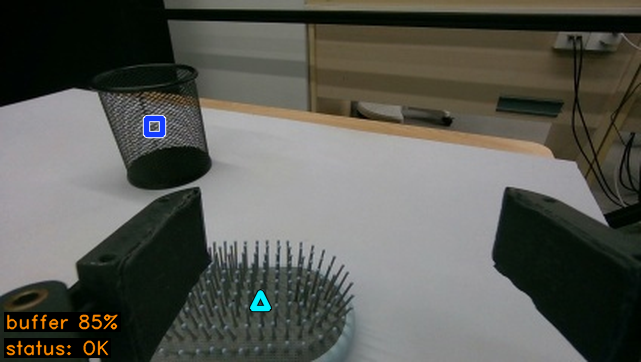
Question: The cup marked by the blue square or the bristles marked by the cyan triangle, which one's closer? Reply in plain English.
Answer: The bristles is the nearer one.

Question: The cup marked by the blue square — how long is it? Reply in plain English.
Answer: My estimate is 12.5 centimetres.

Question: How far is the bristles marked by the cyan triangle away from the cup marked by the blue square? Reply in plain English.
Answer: I get 18.4 centimetres.

